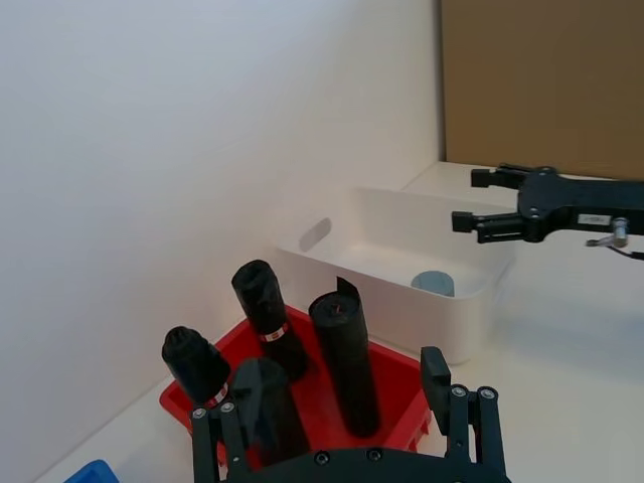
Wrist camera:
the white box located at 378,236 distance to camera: 66.8 centimeters
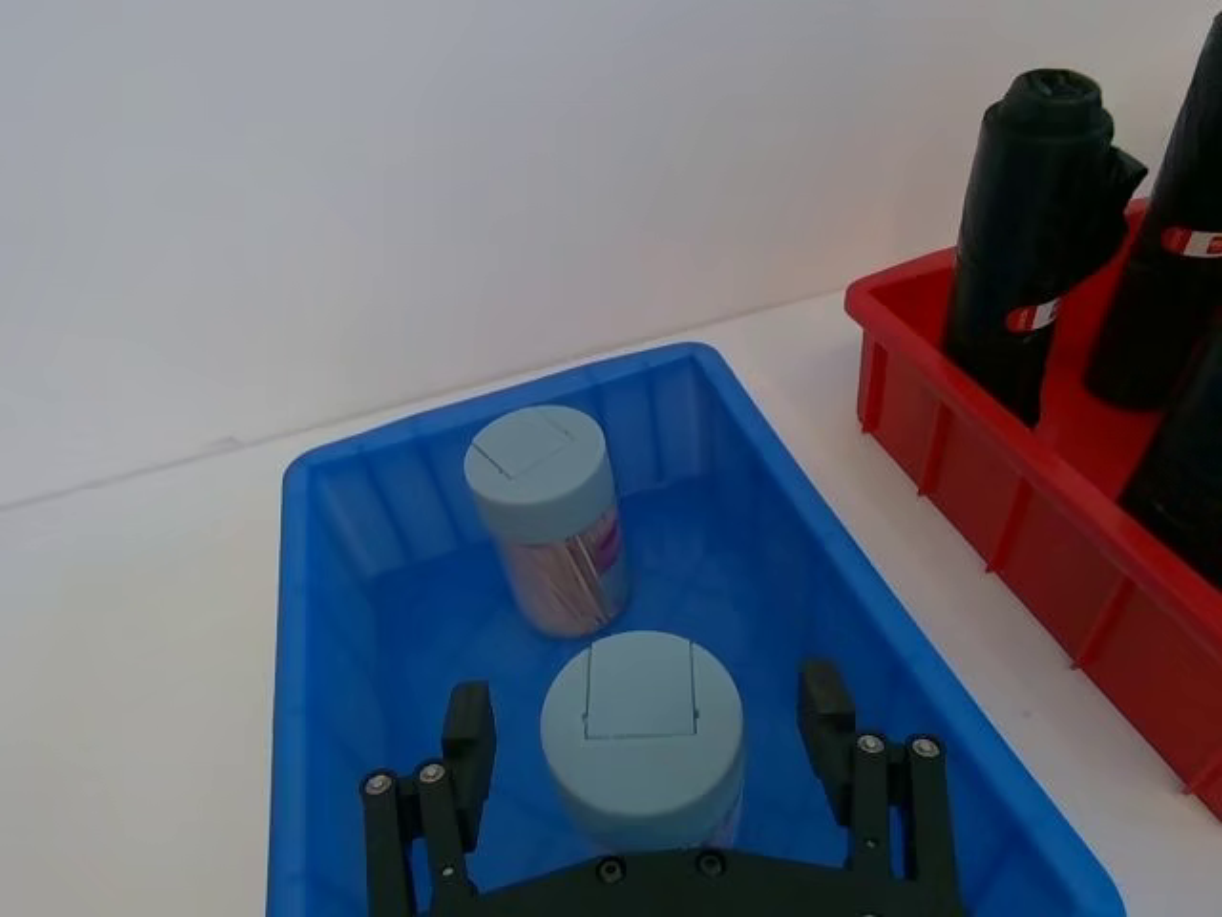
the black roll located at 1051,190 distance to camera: 23.1 centimeters
